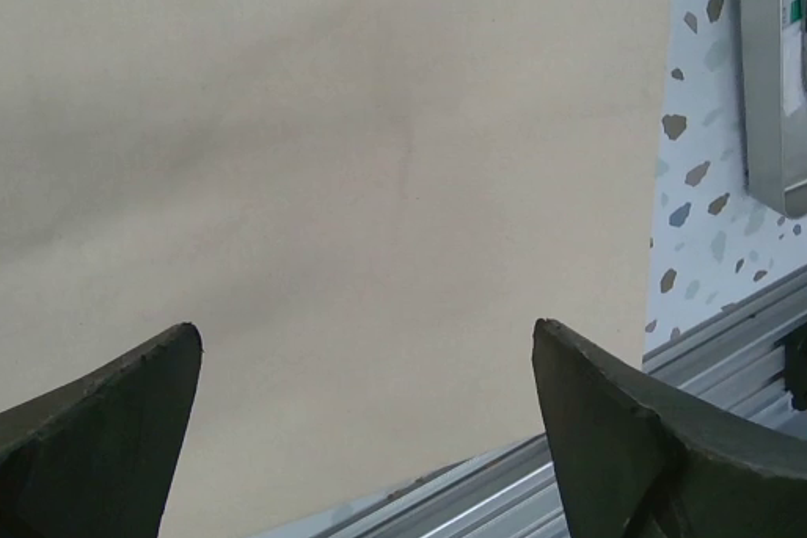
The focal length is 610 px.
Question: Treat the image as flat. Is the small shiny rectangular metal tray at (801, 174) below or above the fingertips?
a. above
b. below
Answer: a

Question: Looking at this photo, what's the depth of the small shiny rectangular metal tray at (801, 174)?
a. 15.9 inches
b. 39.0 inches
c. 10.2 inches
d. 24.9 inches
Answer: a

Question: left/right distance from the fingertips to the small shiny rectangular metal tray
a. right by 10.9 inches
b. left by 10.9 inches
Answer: a

